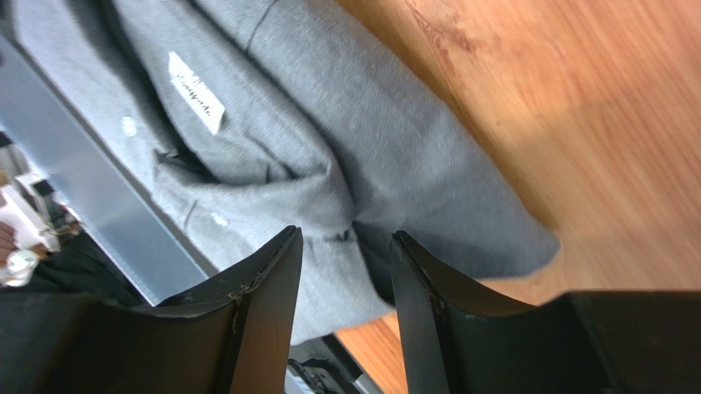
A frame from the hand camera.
Estimate how far from the lens point (546, 186) is.
A. 6.6 cm
B. 3.7 cm
C. 2.1 cm
D. 11.7 cm
D
Estimate how far from the lens point (654, 230) is.
A. 22.9 cm
B. 4.8 cm
C. 10.5 cm
D. 50.1 cm
C
Estimate how far from the lens point (253, 360) is.
A. 7.7 cm
B. 3.7 cm
C. 1.7 cm
D. 16.3 cm
A
Estimate how far from the lens point (39, 155) is.
A. 95.1 cm
B. 56.5 cm
B
Estimate how far from the lens point (504, 269) is.
A. 13.2 cm
B. 117.6 cm
C. 56.8 cm
D. 27.4 cm
A
Estimate how far from the lens point (149, 244) is.
A. 78.7 cm
B. 45.4 cm
B
Depth to point (622, 172), please.
A. 10.1 cm
B. 16.6 cm
C. 27.1 cm
A
If you stretched a string from point (149, 244) straight to point (39, 155), how long would it be?
A. 16.6 cm
B. 29.4 cm
C. 9.3 cm
B
